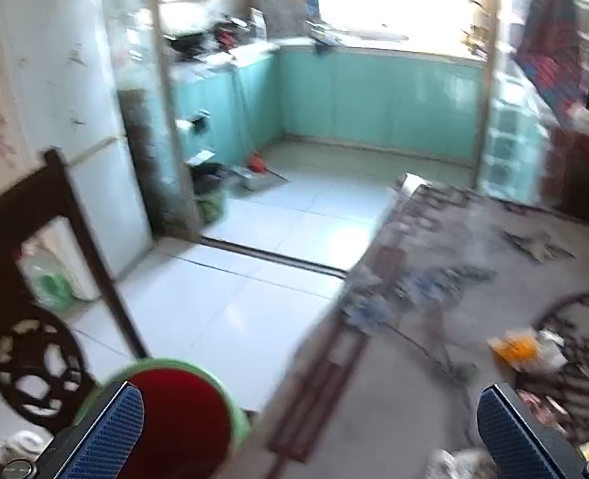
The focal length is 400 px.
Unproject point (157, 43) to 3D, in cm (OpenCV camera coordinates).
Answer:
(-56.3, -80.8, 143.4)

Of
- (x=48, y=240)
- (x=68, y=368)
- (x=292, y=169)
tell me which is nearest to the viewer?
(x=68, y=368)

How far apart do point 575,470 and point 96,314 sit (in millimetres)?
1791

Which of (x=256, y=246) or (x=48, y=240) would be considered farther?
(x=256, y=246)

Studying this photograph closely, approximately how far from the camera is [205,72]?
2023 mm

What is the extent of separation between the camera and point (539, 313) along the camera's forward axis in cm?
45.5

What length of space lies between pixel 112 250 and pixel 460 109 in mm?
2211

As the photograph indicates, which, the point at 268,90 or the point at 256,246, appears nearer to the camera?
the point at 256,246

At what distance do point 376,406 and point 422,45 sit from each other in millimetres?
2649

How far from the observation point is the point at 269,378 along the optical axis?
4.172 feet

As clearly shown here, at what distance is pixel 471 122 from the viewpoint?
7.778 ft

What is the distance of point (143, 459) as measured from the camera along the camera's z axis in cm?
54.9

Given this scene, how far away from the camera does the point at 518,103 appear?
1.020 meters

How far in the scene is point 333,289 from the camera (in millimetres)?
1607

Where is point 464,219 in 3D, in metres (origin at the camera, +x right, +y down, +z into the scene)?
(0.292, -0.038, 0.645)

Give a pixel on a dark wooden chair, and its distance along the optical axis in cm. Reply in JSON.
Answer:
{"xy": [8, 252], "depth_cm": 44.9}

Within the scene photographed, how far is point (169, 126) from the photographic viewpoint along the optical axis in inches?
65.08

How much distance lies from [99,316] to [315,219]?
1.158m
